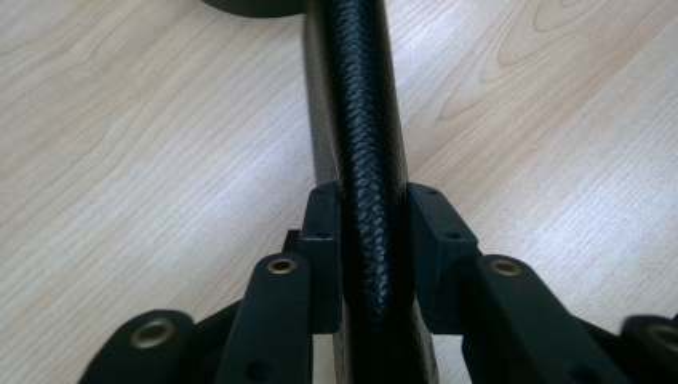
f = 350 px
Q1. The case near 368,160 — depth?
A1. 3.8 inches

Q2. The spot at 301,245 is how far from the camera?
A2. 3.1 inches

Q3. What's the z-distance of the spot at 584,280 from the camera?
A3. 6.4 inches

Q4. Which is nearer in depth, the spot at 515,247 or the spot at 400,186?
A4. The spot at 400,186

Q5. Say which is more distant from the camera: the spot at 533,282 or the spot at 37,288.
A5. The spot at 37,288

